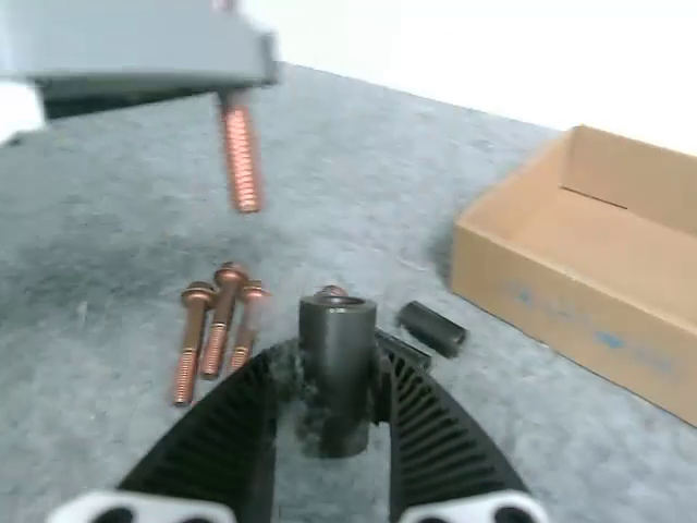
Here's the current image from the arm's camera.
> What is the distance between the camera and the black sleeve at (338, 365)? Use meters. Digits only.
0.113
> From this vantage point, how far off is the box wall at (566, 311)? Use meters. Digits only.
0.237
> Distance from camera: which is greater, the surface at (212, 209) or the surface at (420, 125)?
surface at (420, 125)
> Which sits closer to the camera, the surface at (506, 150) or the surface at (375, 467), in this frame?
surface at (375, 467)
